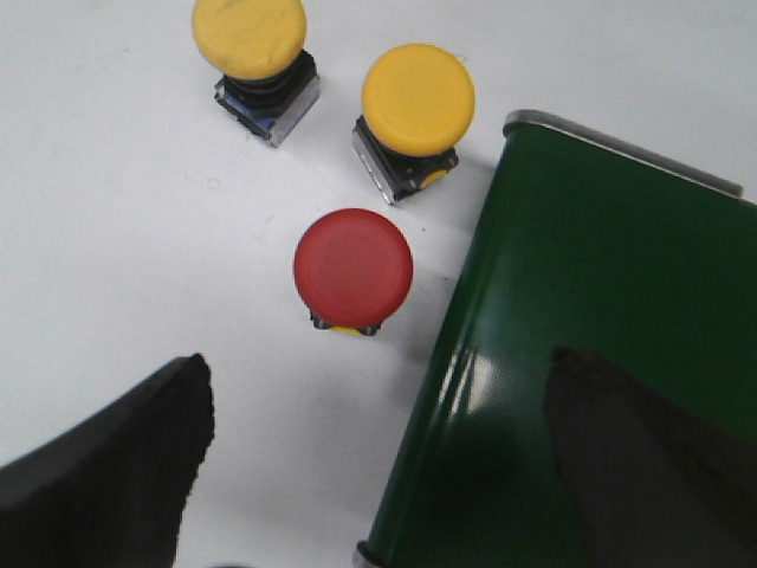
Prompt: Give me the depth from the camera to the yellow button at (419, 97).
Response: 19.3 centimeters

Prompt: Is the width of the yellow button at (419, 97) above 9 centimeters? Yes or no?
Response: No

